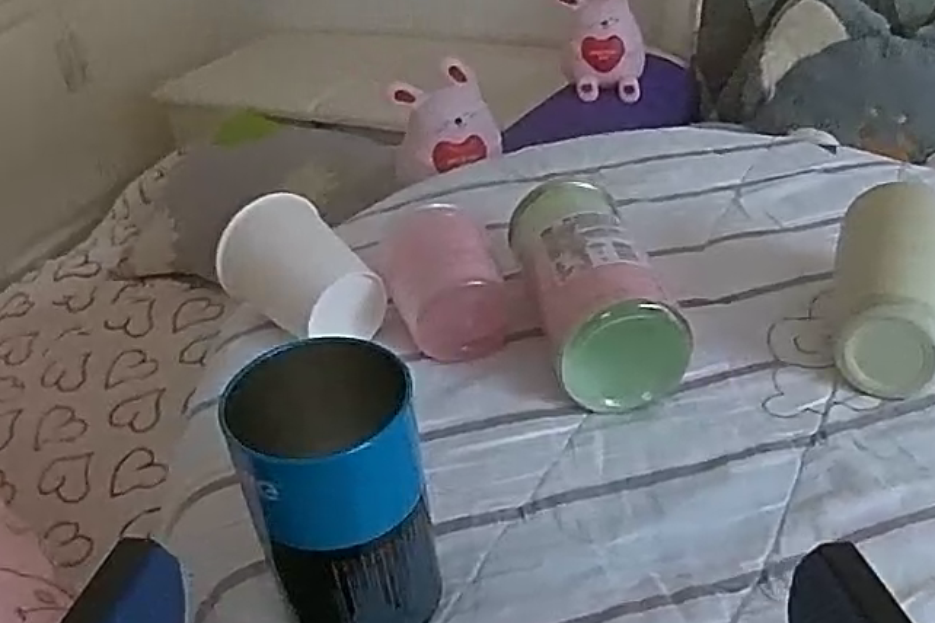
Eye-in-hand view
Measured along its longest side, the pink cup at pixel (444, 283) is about 90 mm.
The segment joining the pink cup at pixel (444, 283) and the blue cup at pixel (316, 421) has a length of 160 mm.
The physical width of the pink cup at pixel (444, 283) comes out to 57 mm.
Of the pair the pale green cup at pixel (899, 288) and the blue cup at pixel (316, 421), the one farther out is the pale green cup.
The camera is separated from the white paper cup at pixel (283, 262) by 486 mm.
